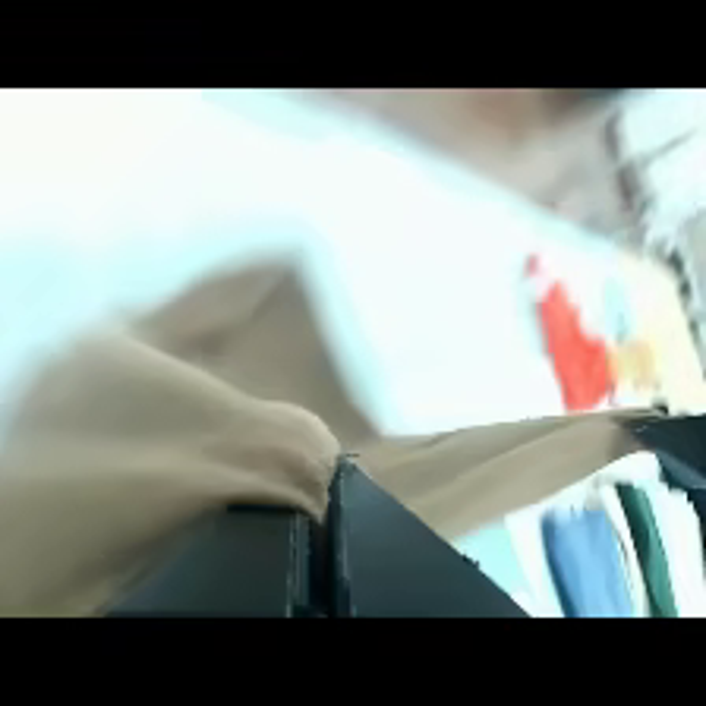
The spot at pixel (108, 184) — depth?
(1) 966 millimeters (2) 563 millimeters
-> 2
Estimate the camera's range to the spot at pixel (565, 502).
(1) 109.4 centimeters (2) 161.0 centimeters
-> 1
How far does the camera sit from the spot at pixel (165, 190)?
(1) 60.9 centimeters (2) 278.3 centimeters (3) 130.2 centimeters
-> 1
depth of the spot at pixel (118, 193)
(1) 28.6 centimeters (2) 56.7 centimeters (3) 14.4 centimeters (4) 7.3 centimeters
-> 2
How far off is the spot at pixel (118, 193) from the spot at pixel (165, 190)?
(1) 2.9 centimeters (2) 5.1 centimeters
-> 2
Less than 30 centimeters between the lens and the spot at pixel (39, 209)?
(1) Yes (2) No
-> 2
